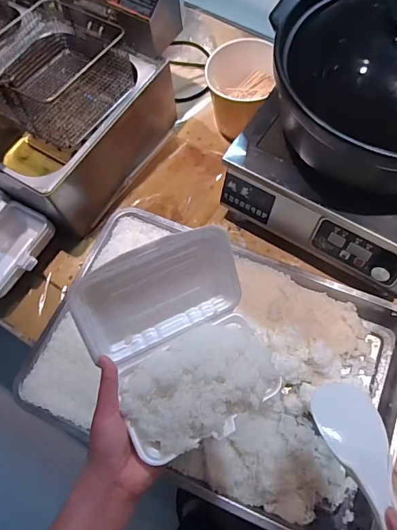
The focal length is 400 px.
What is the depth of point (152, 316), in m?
0.385
